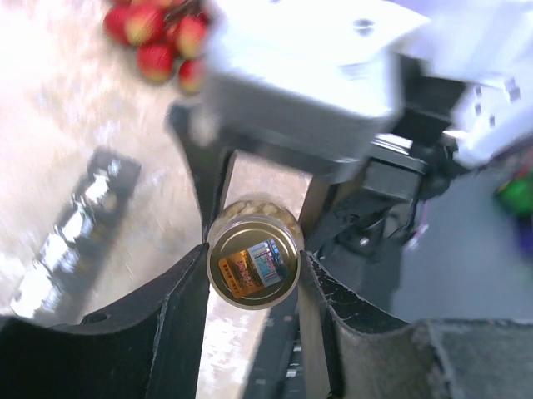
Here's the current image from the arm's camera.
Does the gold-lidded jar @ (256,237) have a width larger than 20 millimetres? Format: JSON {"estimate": true}
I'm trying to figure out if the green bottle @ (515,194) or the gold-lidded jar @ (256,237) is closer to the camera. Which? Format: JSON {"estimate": "gold-lidded jar"}
